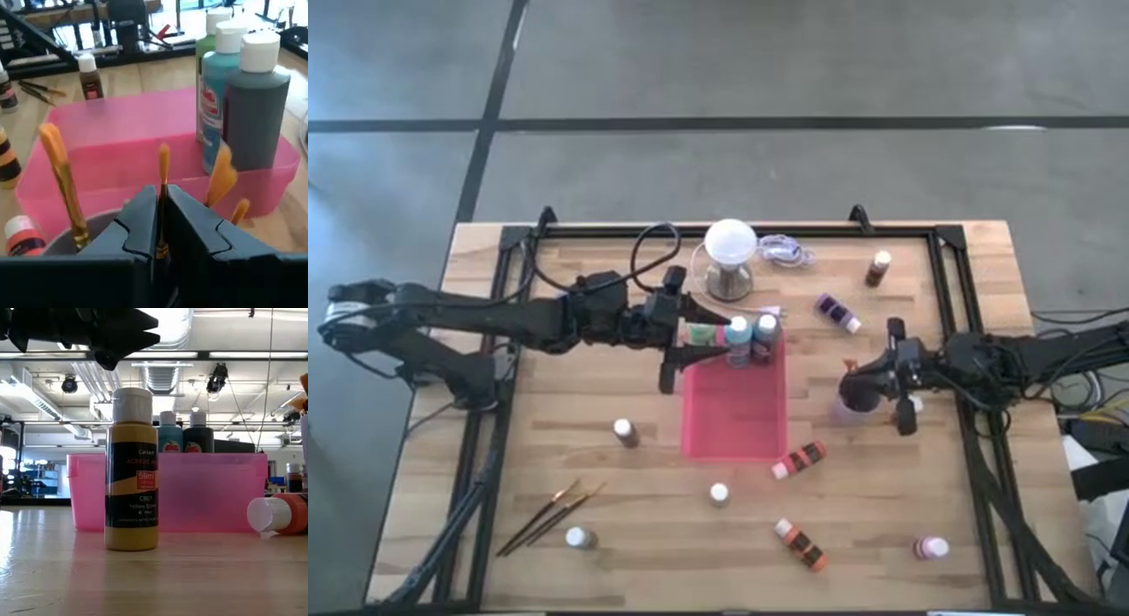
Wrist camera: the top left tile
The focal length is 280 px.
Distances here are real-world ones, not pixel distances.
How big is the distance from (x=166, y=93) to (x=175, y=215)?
1.017ft

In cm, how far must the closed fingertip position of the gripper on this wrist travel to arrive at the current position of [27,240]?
18.1

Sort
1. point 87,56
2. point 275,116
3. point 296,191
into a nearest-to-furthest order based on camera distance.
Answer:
1. point 275,116
2. point 296,191
3. point 87,56

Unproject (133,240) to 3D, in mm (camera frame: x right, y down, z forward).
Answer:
(-5, 20, 64)

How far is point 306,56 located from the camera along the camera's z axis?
598mm

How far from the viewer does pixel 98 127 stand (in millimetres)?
392

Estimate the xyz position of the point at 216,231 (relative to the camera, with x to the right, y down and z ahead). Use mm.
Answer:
(15, 19, 69)

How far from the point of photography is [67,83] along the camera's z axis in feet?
2.043

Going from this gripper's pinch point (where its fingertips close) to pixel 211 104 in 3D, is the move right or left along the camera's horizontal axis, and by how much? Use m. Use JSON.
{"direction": "right", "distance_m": 0.051}

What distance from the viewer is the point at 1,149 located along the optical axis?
0.315 m

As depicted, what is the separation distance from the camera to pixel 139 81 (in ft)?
1.945

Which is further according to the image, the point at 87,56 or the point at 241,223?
the point at 87,56

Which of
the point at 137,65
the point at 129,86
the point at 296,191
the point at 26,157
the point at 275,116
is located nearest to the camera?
the point at 275,116

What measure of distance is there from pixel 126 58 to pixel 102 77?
90 mm

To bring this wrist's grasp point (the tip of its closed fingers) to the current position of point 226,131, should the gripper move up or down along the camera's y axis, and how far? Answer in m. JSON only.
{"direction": "up", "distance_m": 0.037}

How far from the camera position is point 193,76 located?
0.582m

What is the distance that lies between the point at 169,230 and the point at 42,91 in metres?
0.587

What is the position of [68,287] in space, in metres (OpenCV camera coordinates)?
(-0.011, 0.017, 0.035)

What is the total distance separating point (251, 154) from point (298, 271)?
0.709ft

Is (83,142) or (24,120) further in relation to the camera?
(24,120)

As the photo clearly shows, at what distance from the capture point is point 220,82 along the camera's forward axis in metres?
0.255

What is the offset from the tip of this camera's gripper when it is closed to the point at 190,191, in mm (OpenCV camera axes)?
(25, 13, 125)

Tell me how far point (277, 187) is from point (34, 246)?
0.715 ft

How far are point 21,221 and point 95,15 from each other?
1.563m

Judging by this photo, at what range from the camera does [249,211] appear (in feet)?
0.893

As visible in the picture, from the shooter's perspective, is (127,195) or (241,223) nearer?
(127,195)

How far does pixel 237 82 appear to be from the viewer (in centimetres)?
21.4
